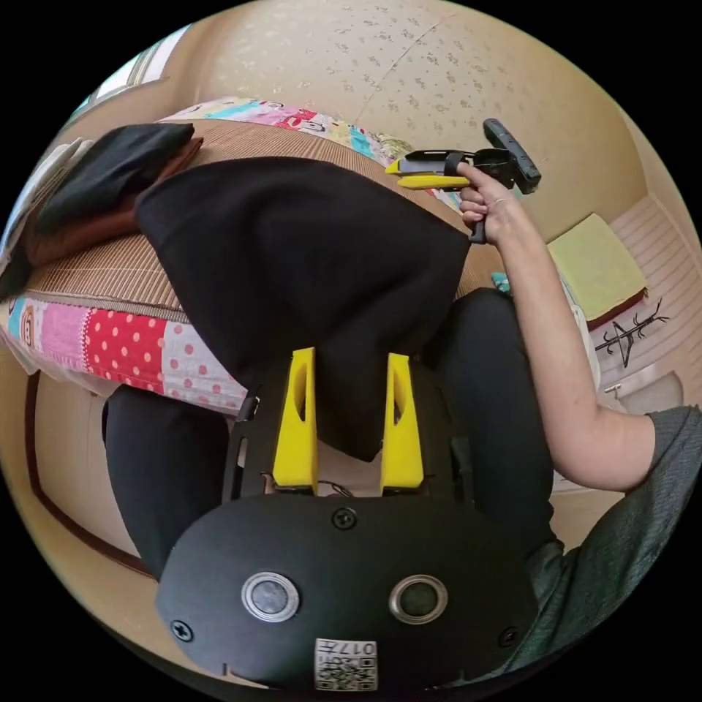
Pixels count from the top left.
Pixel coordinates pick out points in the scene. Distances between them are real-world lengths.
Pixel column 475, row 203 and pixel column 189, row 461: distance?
43.6 centimetres
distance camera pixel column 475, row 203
19.6 centimetres
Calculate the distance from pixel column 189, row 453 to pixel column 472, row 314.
34.1 centimetres
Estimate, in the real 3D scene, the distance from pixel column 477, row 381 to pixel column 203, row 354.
26.5 centimetres
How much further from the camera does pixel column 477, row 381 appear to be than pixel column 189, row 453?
5.0 centimetres
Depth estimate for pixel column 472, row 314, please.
22.3 centimetres
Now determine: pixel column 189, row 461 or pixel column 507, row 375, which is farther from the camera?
pixel column 507, row 375
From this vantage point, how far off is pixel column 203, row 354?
14.9 centimetres
